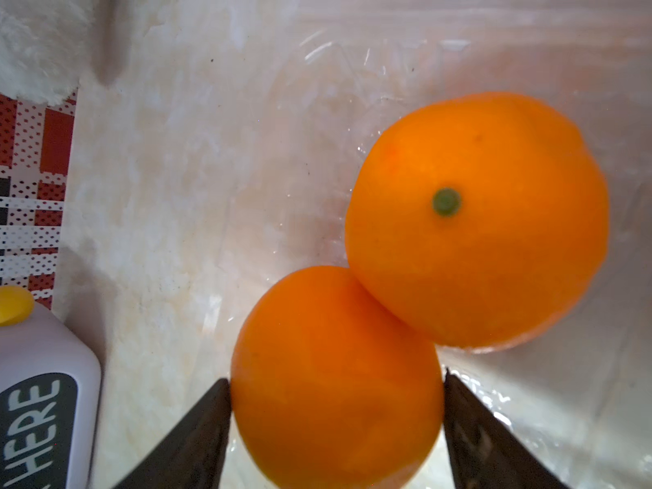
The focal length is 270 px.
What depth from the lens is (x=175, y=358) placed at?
0.209 metres

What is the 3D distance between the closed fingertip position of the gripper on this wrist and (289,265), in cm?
7.9

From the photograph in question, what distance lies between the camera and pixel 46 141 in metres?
0.289

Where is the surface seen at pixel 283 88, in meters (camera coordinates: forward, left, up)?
(0.161, 0.025, 0.086)

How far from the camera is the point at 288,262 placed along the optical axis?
0.530ft

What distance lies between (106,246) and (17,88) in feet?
0.389

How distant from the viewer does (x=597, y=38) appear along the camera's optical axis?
3.89 inches

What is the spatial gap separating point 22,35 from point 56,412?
0.261 m

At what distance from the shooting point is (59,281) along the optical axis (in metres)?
0.296

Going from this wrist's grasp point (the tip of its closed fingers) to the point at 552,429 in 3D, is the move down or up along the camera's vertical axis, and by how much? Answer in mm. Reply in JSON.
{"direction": "down", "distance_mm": 19}

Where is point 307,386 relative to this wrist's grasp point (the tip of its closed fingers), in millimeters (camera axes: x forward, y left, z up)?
(-18, 7, 12)

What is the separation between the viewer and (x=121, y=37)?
0.760ft

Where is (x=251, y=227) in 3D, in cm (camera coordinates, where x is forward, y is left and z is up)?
(17.3, 4.7, 1.0)

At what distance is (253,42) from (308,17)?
3.9 cm

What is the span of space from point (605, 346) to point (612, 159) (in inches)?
2.51

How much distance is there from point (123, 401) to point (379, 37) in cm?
31.9

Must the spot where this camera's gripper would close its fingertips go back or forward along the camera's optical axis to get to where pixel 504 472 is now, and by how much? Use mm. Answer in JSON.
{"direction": "back", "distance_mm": 33}

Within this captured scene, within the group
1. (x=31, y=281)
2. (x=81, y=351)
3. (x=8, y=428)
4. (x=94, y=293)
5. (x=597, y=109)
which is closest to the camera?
(x=597, y=109)

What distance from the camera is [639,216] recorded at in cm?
9.5

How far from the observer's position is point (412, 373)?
0.083 m

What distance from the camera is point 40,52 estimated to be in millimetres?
192

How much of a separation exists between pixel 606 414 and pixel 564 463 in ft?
0.079

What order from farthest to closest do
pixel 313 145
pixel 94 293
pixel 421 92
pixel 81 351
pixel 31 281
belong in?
1. pixel 31 281
2. pixel 94 293
3. pixel 81 351
4. pixel 313 145
5. pixel 421 92

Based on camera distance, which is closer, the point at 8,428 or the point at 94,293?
the point at 8,428

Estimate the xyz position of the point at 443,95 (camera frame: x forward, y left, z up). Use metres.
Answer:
(0.123, -0.053, 0.063)

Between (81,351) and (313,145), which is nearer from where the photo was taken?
(313,145)

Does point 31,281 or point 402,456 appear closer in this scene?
point 402,456
